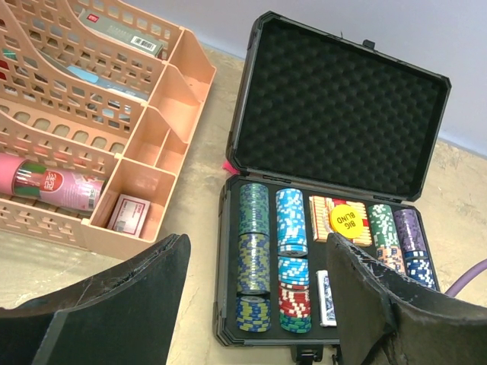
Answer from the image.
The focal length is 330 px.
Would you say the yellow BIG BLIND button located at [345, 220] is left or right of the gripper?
right
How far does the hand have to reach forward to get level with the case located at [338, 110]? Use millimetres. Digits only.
334
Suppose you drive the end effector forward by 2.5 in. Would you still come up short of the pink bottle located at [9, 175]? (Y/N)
Y
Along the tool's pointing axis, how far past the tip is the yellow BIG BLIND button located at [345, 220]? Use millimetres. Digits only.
183
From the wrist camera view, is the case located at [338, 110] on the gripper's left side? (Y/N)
N
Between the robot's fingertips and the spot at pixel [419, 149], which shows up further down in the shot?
the robot's fingertips
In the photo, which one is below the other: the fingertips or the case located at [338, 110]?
the fingertips
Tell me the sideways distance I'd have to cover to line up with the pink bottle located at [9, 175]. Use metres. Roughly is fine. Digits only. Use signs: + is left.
+0.27
